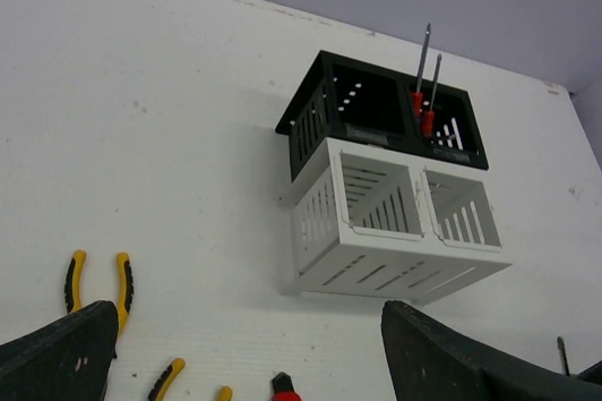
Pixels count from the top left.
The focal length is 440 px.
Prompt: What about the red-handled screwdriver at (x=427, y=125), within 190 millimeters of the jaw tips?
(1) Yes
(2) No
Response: 2

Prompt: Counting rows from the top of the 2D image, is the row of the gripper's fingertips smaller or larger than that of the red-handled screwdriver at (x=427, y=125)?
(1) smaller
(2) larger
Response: 2

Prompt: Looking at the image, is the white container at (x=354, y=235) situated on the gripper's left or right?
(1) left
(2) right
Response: 2

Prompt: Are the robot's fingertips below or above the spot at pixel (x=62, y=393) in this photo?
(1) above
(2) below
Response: 1

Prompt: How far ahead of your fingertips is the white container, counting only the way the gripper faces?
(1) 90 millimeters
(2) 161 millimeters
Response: 2

